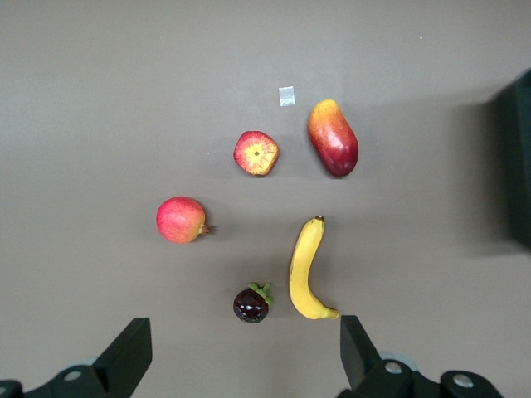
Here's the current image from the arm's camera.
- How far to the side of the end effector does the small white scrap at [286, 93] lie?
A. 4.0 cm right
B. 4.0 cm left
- A. 4.0 cm right
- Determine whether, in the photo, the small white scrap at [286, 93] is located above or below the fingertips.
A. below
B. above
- B. above
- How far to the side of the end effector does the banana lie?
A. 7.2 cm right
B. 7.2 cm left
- A. 7.2 cm right
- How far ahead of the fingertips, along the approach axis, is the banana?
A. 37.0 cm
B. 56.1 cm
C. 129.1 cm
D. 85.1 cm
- A. 37.0 cm
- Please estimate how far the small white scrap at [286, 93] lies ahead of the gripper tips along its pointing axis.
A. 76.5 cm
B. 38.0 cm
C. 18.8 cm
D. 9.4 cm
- B. 38.0 cm
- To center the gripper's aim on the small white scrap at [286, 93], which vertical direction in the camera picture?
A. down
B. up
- B. up
